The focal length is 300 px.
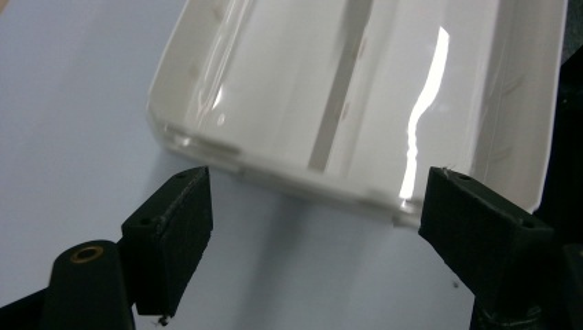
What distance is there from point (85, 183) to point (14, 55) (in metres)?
0.155

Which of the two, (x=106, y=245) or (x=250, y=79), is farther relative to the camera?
(x=250, y=79)

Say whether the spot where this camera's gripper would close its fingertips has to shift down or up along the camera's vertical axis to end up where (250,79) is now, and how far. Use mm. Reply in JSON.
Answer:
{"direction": "up", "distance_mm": 89}

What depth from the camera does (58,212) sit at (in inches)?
10.26

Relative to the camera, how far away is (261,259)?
0.251 metres

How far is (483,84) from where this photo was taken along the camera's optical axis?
0.912ft

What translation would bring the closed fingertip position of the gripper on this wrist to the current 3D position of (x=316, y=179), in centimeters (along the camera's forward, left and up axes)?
(12.4, -1.0, -0.4)

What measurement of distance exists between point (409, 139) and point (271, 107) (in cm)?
12.9

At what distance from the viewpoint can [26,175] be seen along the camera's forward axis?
0.268m

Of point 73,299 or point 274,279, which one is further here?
point 274,279

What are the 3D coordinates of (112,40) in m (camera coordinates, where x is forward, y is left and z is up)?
(0.295, 0.179, 0.124)

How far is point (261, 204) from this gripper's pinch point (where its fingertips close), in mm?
153

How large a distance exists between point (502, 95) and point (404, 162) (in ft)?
0.348

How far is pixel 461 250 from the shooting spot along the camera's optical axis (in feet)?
0.270

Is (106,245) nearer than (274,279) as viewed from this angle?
Yes

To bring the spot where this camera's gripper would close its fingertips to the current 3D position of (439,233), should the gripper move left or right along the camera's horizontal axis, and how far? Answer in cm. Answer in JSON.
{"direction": "right", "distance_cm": 3.6}

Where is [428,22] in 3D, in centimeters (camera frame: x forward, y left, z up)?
(29.5, -13.6, 14.2)

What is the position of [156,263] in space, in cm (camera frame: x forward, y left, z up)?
(6.8, 3.1, -2.2)

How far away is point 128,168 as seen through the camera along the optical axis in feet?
0.879

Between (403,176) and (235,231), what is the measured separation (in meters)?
0.154

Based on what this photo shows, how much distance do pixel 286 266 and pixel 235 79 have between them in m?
0.176

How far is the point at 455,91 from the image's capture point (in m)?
0.279

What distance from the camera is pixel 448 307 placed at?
242mm

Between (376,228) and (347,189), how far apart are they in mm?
45

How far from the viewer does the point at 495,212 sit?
7.1cm
